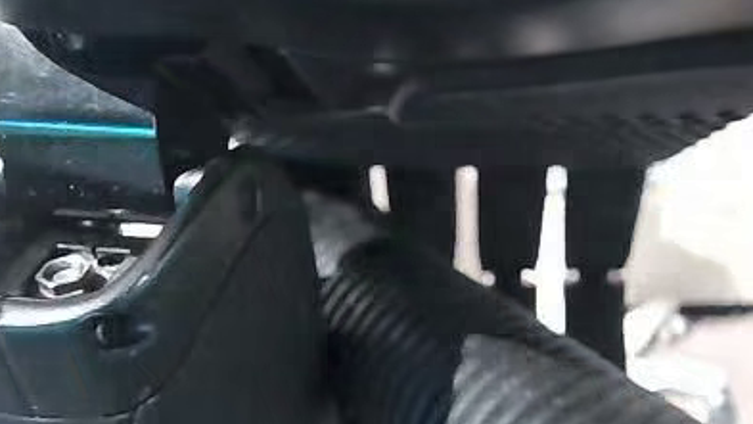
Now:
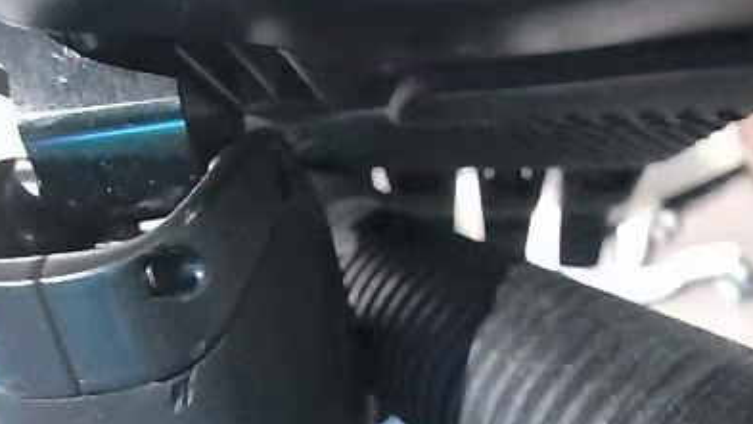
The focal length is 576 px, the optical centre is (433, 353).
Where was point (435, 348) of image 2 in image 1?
moved
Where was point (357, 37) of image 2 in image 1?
on the gripper
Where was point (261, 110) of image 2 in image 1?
on the gripper
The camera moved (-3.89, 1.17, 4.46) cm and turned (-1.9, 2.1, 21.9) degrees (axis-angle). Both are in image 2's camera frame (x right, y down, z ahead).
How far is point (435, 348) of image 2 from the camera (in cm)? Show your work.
Match in image 1: it moved, so can't triangulate
Depth by eye ≈ 7.8 cm
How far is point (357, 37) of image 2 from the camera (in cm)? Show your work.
Match in image 1: it moves with the camera, so can't triangulate
Depth by eye ≈ 4.9 cm
